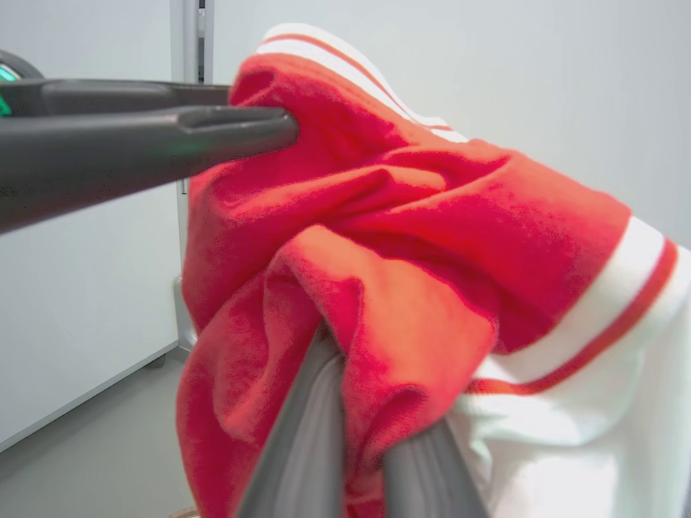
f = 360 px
Q1. how far away is the surface at [104, 219] from the surface at [638, 186]
(in inches) Tell me briefly.
A1. Somewhere around 35.2 inches.

Q2. Along the viewing direction, how far away is the surface at [669, 209]? (in inches) Tell me briefly.
A2. The camera is 20.6 inches from the surface at [669, 209].

Q3. Which is farther from the spot the photo was taken from, the surface at [374, 21] or the surface at [638, 186]? Tell me briefly.
A3. The farther one is the surface at [374, 21].

